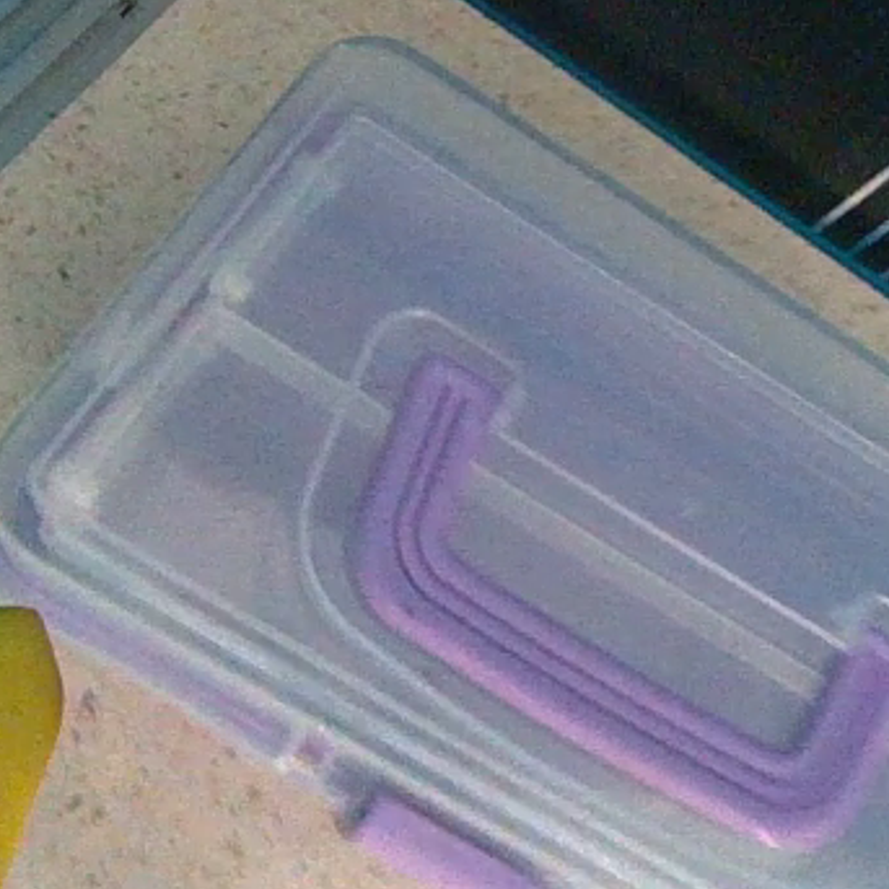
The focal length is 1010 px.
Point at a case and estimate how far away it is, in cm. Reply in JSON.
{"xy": [234, 457], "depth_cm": 22.3}
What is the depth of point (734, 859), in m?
0.21
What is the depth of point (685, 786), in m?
0.21
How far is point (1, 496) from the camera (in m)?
0.20
